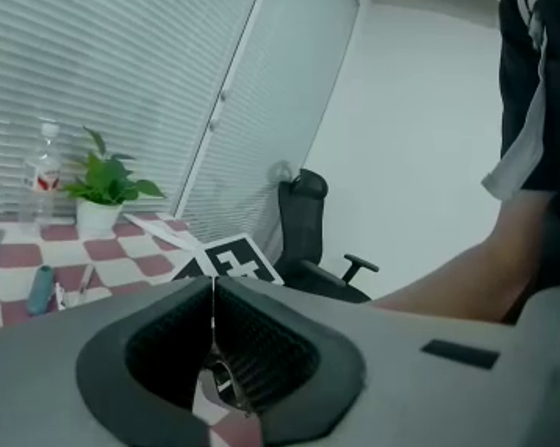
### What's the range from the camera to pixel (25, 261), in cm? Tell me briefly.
The camera sees pixel (25, 261) at a depth of 27.0 cm.

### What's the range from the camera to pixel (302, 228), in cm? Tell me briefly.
The camera sees pixel (302, 228) at a depth of 163.1 cm.

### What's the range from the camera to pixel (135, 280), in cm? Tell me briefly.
The camera sees pixel (135, 280) at a depth of 41.1 cm.

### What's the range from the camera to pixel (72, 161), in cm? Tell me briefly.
The camera sees pixel (72, 161) at a depth of 39.5 cm.

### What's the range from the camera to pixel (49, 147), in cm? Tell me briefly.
The camera sees pixel (49, 147) at a depth of 27.5 cm.

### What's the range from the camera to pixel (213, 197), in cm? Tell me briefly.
The camera sees pixel (213, 197) at a depth of 97.5 cm.

